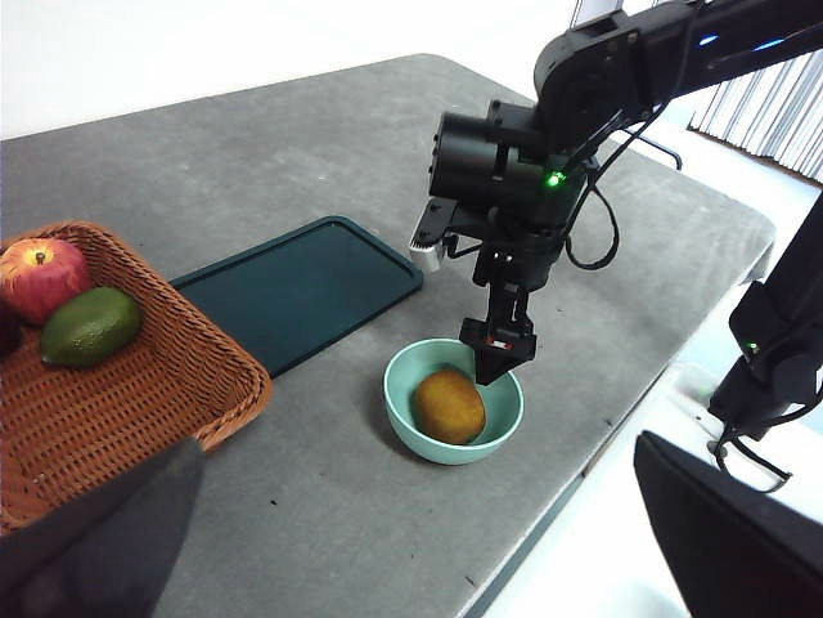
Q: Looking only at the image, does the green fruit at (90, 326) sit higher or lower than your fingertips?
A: higher
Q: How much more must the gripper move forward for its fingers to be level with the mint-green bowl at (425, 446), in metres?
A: 0.29 m
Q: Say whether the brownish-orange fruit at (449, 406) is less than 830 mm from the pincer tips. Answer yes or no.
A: yes
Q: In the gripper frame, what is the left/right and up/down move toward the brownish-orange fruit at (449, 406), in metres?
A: 0.02 m to the right, 0.18 m down
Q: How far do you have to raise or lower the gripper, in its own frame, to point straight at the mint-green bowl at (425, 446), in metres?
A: 0.19 m down
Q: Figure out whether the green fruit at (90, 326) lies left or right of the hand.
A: left
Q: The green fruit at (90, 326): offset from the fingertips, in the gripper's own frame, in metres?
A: 0.27 m to the left, 0.11 m down, 0.33 m forward
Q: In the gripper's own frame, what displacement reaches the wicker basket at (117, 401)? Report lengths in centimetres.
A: 25 cm to the left, 17 cm down, 32 cm forward
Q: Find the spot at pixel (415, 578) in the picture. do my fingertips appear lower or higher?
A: higher
